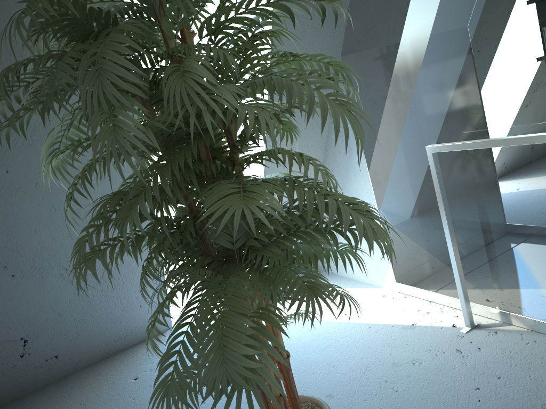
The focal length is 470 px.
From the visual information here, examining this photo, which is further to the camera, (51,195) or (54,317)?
(54,317)

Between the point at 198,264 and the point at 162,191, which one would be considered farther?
the point at 198,264

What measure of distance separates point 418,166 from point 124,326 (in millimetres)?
1959

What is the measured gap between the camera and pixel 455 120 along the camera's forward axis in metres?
2.00

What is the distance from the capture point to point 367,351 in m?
2.21

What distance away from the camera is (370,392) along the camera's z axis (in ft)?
6.24

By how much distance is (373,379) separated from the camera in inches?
78.1

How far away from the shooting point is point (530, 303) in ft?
6.48

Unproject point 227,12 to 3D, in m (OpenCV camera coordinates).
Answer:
(-0.11, -0.48, 1.17)

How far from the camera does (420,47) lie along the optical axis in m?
2.03

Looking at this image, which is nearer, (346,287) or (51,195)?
(51,195)

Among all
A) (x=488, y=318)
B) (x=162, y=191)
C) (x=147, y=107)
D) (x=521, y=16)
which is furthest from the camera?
(x=488, y=318)

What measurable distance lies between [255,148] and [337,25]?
0.80m

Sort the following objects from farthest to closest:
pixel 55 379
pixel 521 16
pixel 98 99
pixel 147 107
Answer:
pixel 55 379 → pixel 521 16 → pixel 147 107 → pixel 98 99

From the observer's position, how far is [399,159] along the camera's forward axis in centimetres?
237

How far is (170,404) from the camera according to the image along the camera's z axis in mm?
1102

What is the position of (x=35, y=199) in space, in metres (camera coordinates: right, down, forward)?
(-1.03, -0.02, 2.05)

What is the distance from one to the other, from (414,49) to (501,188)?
27.7 inches

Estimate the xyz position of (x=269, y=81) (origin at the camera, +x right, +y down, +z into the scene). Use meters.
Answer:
(-0.01, -0.26, 1.01)

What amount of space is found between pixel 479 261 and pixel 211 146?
57.8 inches

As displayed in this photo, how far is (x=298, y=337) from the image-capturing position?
253cm

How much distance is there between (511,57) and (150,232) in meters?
1.40

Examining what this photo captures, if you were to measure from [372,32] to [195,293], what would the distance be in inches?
61.7
